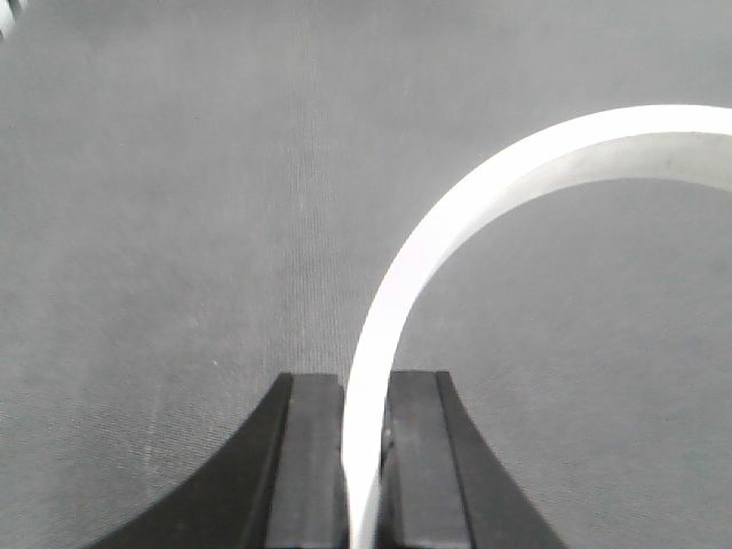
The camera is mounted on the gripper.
[request] Range to the spot at <487, 269>? In m, please. Digits only.
[reply] 0.402
[request] Tell me the distance from the viewpoint to the spot at <432, 291>. In m, please. Digits only.
[reply] 0.388
[request] What distance separates the spot at <495, 200> from the camera? In m, please. Digits only.
[reply] 0.124
[request] How far back from the spot at <326, 519> is the spot at <29, 189> along the optical axis? In m, please. Digits only.
[reply] 0.388
[request] How far is the spot at <556, 459> from where the picture was taken? In m, please. Digits only.
[reply] 0.313
[request] Estimate the distance from the camera to the spot at <357, 195>. In m, please. Digits only.
[reply] 0.457
[request] what is distance between the spot at <495, 200> and the spot at <357, 195>
In m, please. Digits only.
[reply] 0.336
[request] Please give distance of the spot at <487, 269> from the spot at <326, 519>. In m, please. Digits only.
[reply] 0.340
